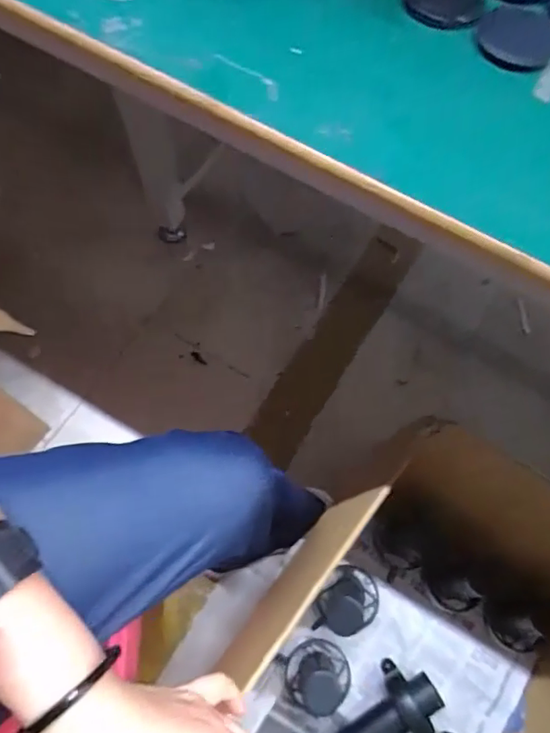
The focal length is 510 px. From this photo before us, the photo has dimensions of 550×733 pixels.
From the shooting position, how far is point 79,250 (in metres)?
1.192

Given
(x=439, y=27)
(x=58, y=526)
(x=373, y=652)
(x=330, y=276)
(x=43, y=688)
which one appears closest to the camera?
(x=43, y=688)

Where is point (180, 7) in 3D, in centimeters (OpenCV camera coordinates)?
(-5.6, -21.8, 32.6)

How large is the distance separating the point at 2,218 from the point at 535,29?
1239 millimetres

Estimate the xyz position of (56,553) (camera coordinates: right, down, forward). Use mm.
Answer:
(-155, 135, 369)

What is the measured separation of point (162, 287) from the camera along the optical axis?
45.23 inches

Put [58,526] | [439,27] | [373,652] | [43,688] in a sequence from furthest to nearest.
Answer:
[373,652] > [58,526] > [439,27] > [43,688]

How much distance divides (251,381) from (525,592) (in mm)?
597

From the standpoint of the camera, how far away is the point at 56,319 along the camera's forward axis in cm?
119.6

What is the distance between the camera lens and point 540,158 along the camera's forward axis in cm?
36.1

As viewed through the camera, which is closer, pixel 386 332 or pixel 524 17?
pixel 524 17

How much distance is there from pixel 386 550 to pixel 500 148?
711 millimetres

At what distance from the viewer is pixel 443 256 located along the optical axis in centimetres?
117.7

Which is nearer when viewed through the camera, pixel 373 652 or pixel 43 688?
pixel 43 688

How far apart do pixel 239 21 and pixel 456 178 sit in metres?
0.168

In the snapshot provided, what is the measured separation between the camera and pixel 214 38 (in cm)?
31.5

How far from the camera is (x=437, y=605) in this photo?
2.719ft

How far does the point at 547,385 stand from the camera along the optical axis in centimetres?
107.0

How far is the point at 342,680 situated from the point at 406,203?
29.48 inches

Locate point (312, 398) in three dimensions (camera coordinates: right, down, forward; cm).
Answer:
(7.5, 6.4, 99.6)

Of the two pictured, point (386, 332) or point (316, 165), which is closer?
point (316, 165)

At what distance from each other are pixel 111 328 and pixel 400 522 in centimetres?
74.5

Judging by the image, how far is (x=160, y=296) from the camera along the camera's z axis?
1149 millimetres
